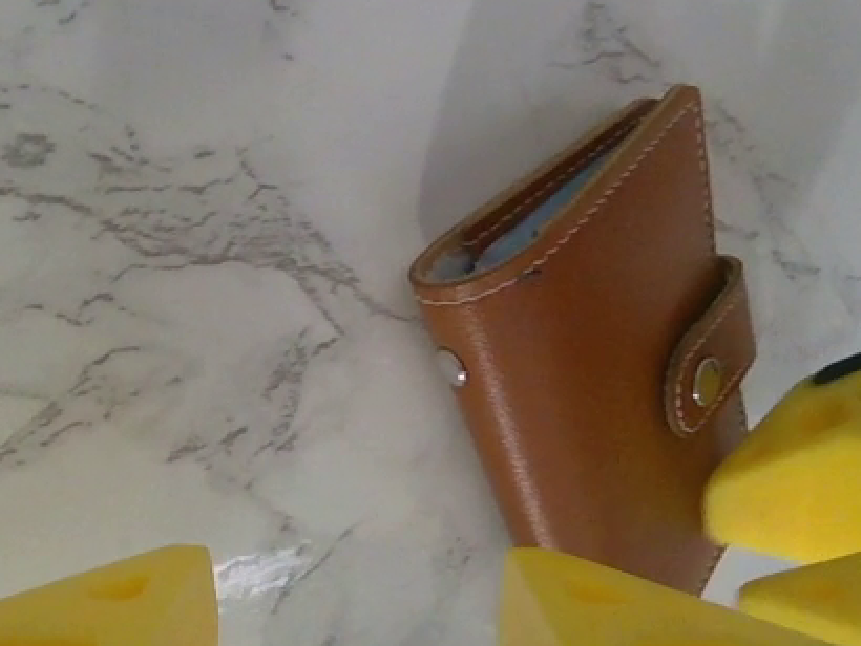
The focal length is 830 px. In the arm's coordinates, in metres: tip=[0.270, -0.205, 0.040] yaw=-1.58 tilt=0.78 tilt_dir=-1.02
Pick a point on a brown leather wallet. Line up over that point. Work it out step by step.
Brown leather wallet: at (584, 300)
Spot straight below the gripper: (221, 516)
Offset right in the image ≈ 0.055 m
Offset up in the image ≈ 0.031 m
Image right, in the arm's axes = (cos(yaw), sin(yaw)) = (cos(-1.58), sin(-1.58)) = (-0.009, -1.000)
Image up, in the arm's axes = (-sin(yaw), cos(yaw)) = (1.000, -0.009)
Move = offset right · image right + offset up · image up = 0.055 · (-0.009, -1.000) + 0.031 · (1.000, -0.009) = (0.031, -0.055) m
Target = tip + move = (0.270, -0.205) + (0.031, -0.055) = (0.301, -0.260) m
Distance to move = √(0.031² + (-0.055)²) = 0.063 m
Lined up before the move (within 0.02 m)? 0.063 ≥ 0.02, so no
